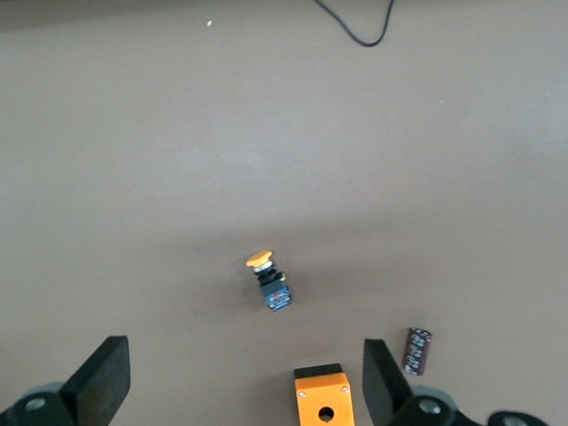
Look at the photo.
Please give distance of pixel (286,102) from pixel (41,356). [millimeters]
516

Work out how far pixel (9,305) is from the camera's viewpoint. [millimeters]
574

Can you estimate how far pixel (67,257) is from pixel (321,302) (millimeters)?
376

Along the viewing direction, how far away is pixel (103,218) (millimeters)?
570

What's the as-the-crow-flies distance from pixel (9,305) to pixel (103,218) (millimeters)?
191

